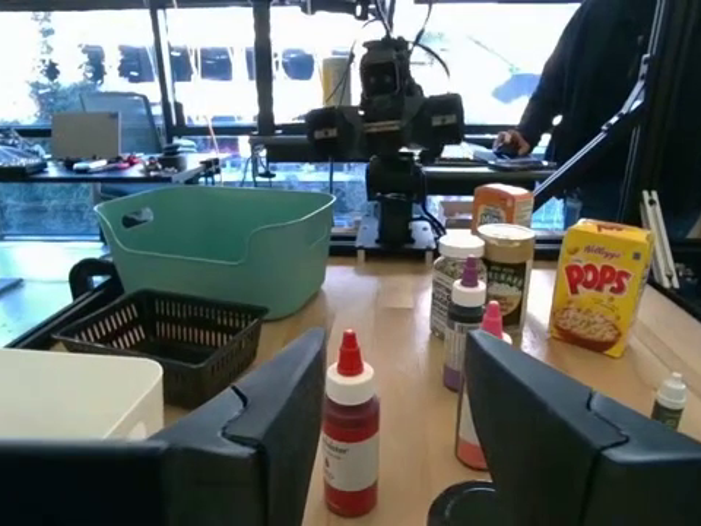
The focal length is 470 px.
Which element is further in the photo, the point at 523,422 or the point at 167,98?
the point at 167,98

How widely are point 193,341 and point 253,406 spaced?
44.8 centimetres

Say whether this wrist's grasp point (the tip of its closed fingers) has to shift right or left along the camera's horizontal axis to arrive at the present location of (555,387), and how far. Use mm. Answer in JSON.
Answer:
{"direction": "right", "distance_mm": 22}

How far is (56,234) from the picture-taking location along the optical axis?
3738mm

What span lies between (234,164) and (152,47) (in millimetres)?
1505

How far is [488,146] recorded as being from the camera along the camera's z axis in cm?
172.2

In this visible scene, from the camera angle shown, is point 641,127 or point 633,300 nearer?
point 633,300

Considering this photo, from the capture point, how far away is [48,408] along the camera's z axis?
33.2 centimetres

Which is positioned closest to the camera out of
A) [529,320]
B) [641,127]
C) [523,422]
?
[523,422]

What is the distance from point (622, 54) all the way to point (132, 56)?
325.4 cm

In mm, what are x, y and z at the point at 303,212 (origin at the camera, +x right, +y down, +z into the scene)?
(-66, -69, 656)

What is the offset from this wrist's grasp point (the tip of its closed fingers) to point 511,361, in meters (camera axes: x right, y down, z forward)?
(0.019, -0.002, -0.024)

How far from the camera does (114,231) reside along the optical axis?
594mm

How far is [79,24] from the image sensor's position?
3.331m

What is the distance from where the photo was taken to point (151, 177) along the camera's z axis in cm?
192.9

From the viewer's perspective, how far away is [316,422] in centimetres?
9.1

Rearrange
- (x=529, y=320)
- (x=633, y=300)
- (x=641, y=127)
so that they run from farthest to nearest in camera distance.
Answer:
(x=641, y=127) > (x=529, y=320) > (x=633, y=300)

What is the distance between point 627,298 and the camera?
17.57 inches

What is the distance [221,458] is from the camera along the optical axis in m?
0.046

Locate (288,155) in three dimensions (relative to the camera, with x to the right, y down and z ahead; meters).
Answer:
(-0.163, -0.281, 1.245)

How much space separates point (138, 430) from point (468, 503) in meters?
0.196

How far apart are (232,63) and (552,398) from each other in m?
3.724

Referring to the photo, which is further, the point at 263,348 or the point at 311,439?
the point at 263,348

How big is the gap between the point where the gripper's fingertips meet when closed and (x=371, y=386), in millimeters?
168

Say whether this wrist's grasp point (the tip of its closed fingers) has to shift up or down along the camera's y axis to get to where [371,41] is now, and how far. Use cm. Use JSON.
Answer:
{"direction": "up", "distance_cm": 29.5}

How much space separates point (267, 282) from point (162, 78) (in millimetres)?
3436

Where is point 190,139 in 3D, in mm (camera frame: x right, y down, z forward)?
(-1192, -918, 3521)
